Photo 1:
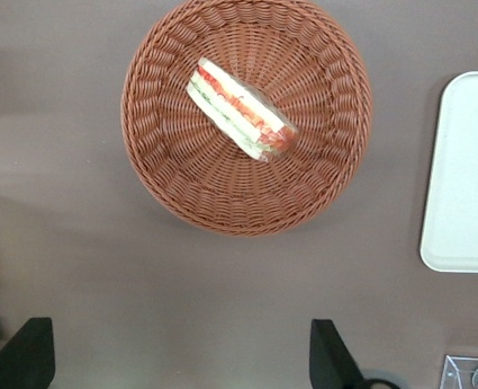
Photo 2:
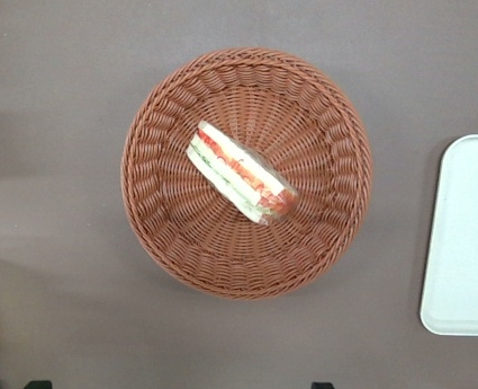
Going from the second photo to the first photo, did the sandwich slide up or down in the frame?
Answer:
Up.
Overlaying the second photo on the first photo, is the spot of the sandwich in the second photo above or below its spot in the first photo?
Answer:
Below.
